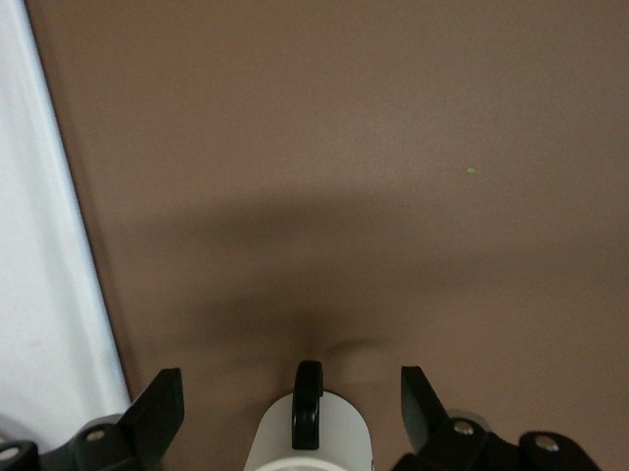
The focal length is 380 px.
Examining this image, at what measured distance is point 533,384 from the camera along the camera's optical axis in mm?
284

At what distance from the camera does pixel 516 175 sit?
266 millimetres

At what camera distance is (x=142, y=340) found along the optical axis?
30.4 cm

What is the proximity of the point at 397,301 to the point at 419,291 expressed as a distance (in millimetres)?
18

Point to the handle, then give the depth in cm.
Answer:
(307, 402), 23.7 cm

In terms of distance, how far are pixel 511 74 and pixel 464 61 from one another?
1.31 inches

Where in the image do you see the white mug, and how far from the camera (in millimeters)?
(313,442), 232 millimeters

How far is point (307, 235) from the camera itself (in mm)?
283

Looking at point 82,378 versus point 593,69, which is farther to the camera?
point 82,378

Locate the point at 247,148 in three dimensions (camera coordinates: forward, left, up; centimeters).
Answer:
(27.8, 5.1, 6.5)

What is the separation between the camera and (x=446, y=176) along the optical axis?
10.63 inches

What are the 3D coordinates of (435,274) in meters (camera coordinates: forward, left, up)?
(0.280, -0.087, -0.027)

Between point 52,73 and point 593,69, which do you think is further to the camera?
point 52,73

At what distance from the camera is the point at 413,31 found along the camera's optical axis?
259mm

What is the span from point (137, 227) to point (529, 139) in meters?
0.294

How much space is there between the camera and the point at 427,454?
3.56 inches

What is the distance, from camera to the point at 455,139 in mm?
266

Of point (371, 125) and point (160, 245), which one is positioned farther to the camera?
point (160, 245)

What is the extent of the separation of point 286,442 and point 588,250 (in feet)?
0.812
